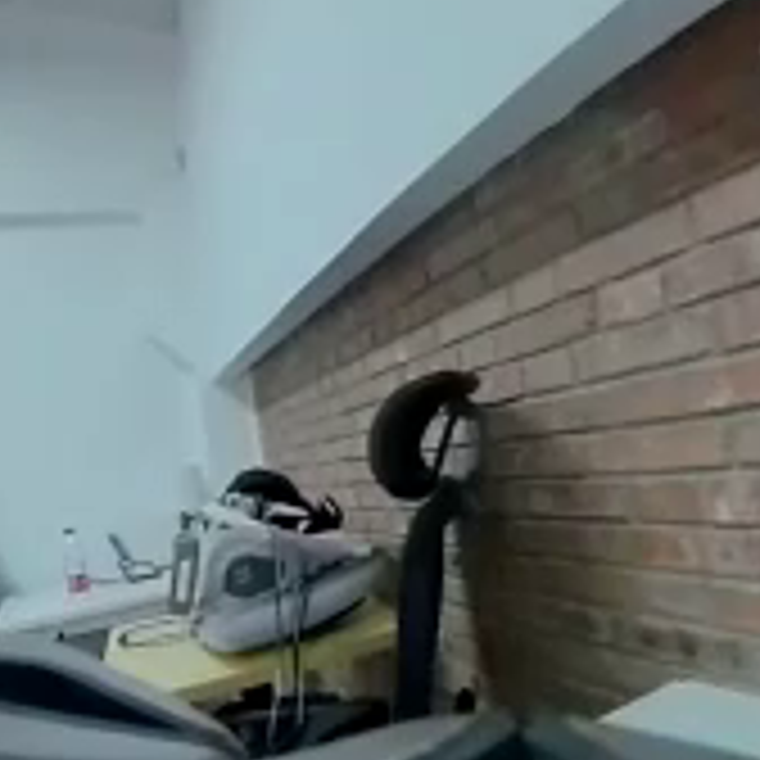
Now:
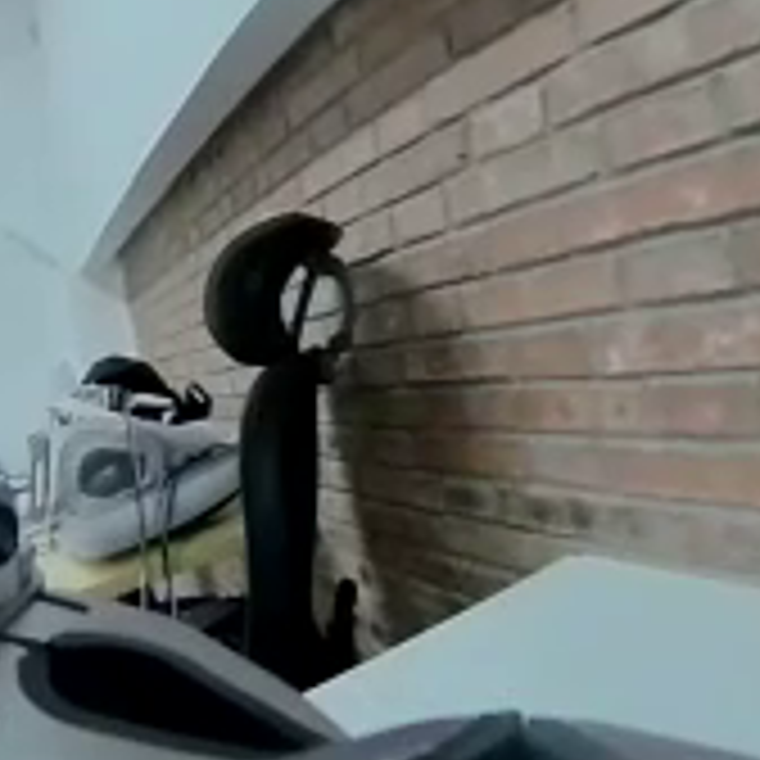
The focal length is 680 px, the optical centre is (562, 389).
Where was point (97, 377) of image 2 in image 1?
[240, 487]
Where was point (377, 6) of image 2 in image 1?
[515, 185]
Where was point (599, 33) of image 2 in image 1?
[712, 232]
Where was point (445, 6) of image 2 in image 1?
[577, 193]
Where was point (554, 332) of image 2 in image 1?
[668, 483]
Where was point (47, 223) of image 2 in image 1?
[186, 332]
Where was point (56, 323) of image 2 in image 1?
[188, 425]
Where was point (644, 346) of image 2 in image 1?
[748, 500]
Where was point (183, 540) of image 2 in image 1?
[313, 640]
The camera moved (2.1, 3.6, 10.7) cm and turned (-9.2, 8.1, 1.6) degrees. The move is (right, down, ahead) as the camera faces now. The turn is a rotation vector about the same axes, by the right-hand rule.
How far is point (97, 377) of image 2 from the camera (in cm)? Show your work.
Same point in image 1: (240, 487)
Lens distortion: too large to triangulate
Estimated depth ~ 107.7 cm
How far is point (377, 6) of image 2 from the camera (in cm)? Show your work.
Same point in image 1: (515, 185)
Lens distortion: too large to triangulate
Estimated depth ~ 74.1 cm
